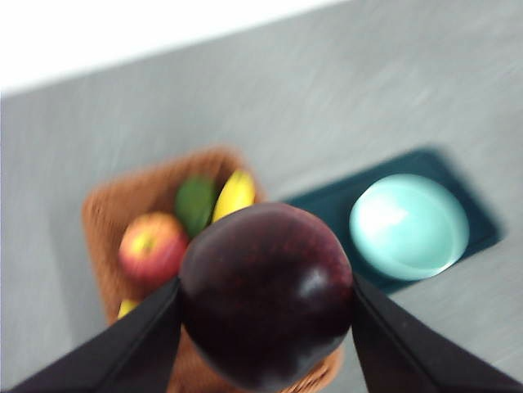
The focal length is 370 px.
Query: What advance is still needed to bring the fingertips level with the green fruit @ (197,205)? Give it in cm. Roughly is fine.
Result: Roughly 29 centimeters ahead of the tips.
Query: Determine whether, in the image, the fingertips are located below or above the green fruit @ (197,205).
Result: The fingertips appear below the green fruit @ (197,205) in the image.
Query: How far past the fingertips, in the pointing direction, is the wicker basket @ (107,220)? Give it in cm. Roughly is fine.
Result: About 29 centimeters.
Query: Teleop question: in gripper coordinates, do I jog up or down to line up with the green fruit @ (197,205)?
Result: To aim directly at the green fruit @ (197,205), the end effector must shift, in its own frame, down.
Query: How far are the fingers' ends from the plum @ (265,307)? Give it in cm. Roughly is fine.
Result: Approximately 3 centimeters.
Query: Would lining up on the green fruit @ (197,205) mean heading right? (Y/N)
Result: N
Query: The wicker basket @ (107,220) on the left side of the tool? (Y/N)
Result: Y
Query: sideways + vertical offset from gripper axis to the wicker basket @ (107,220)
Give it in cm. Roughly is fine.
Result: Move the gripper 19 centimeters to the left and 11 centimeters down.
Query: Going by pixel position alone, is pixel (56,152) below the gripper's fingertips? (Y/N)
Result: N.
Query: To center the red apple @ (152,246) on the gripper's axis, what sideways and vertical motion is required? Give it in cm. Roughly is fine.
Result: The in-plane displacement from the gripper axis to the red apple @ (152,246) amounts to 12 centimeters to the left and 11 centimeters down.
